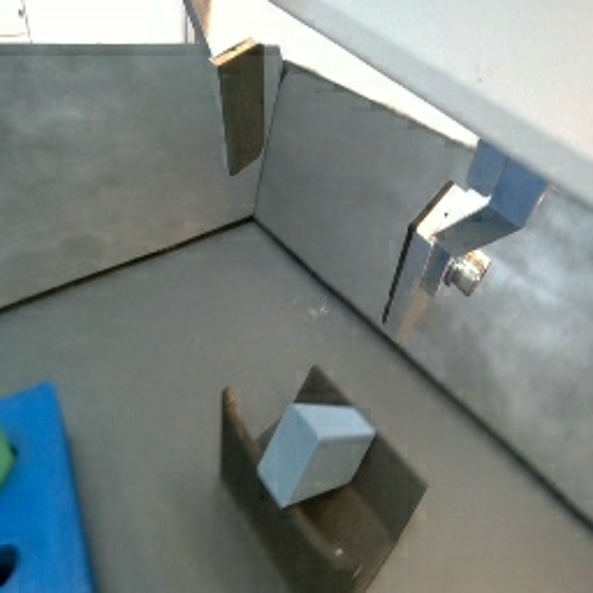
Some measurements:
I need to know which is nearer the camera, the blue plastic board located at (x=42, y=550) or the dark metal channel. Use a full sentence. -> Between the blue plastic board located at (x=42, y=550) and the dark metal channel, the one more in the foreground is the blue plastic board.
